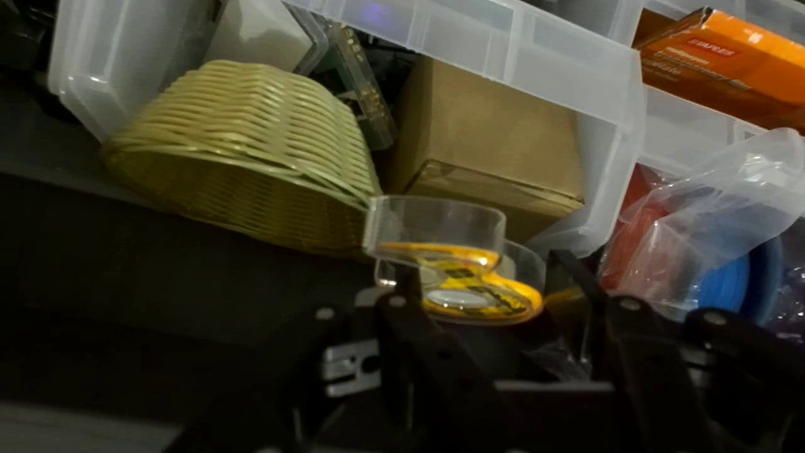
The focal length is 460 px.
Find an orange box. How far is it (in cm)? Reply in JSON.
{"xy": [719, 61], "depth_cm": 35.1}
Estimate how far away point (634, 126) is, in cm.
26.0
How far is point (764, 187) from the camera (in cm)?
24.3
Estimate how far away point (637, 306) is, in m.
0.123
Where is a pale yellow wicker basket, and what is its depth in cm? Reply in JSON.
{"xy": [241, 151], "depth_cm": 18.5}
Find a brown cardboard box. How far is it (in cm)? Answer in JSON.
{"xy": [485, 151], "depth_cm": 25.8}
